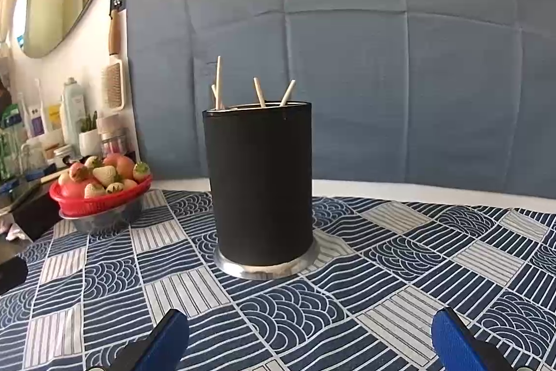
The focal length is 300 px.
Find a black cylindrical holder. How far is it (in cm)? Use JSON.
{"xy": [259, 151], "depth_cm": 24.8}
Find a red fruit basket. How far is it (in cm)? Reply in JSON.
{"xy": [71, 207], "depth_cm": 32.8}
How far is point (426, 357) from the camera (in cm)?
19.6
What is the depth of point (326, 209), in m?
0.441
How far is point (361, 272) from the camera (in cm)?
30.0
